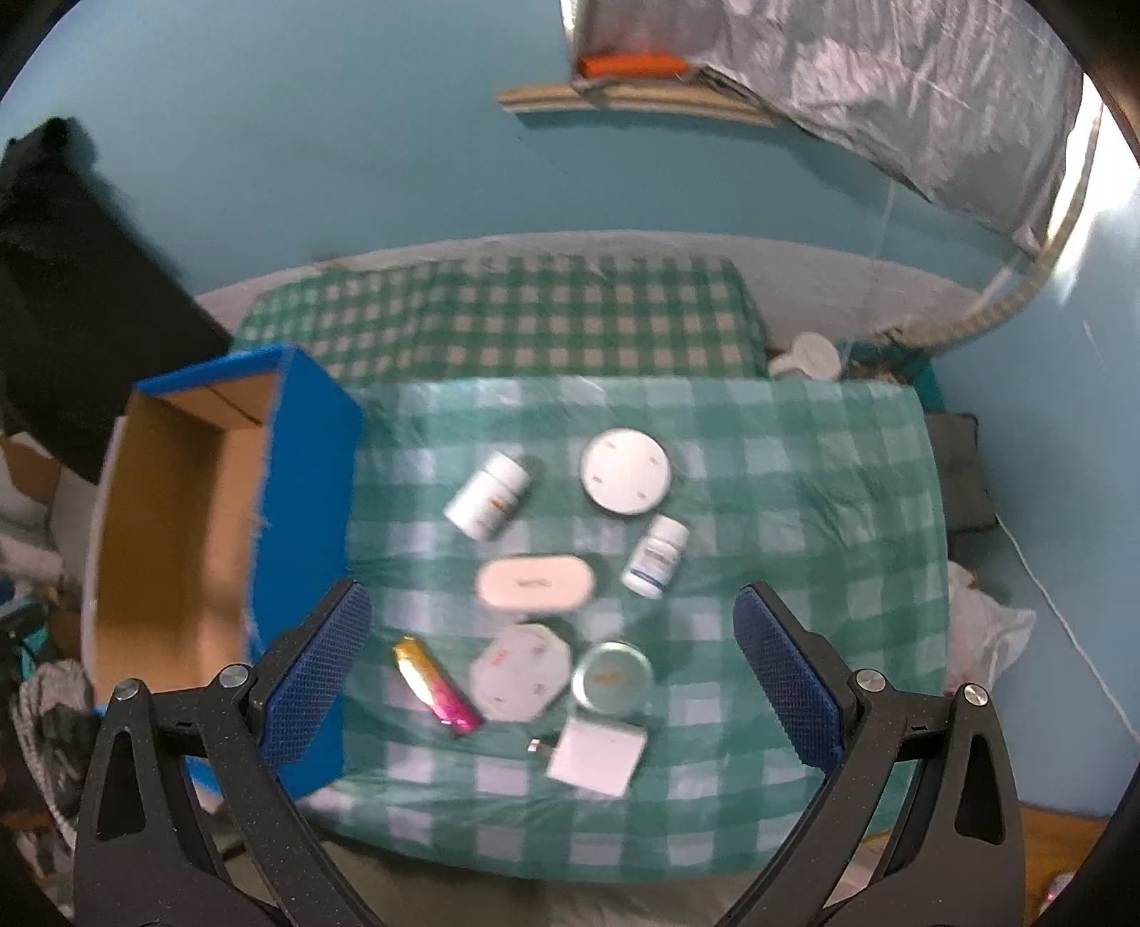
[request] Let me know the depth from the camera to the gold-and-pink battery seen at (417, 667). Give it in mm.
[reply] Estimated at 270 mm.
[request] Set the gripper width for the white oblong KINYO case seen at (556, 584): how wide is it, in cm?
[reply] My estimate is 3.6 cm.
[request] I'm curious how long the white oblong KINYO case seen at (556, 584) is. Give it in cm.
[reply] It measures roughly 7.6 cm.
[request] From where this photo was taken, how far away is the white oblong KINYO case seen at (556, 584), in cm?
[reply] Roughly 26.7 cm from the viewpoint.
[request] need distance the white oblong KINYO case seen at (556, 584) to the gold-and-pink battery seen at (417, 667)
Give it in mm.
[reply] My estimate is 116 mm.
